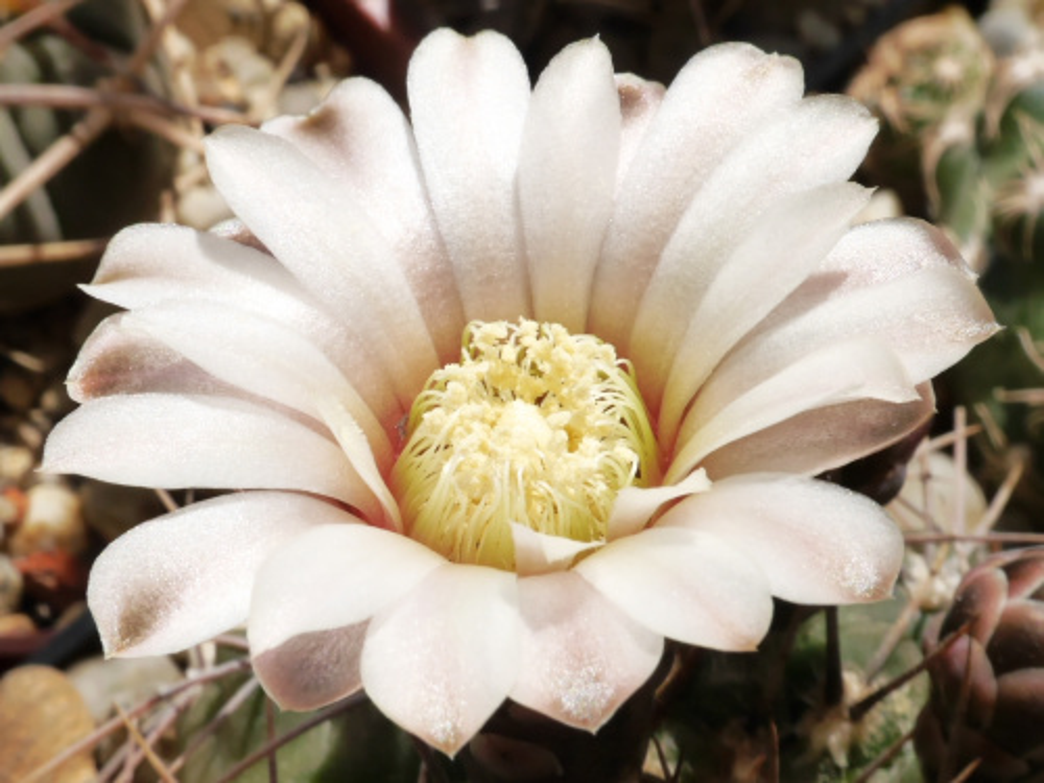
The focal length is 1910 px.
What distance separates the pebble seen at (122, 681) from the pink-tinged petal seen at (201, 445) (inches)?
2in
Does the yellow flower center measure wider than 1in across? (Y/N)
N
When you look at this picture and think about how far things are from the camera, which would you say is nearer, the pink-tinged petal seen at (201, 445) or the pebble seen at (122, 681)?
The pink-tinged petal
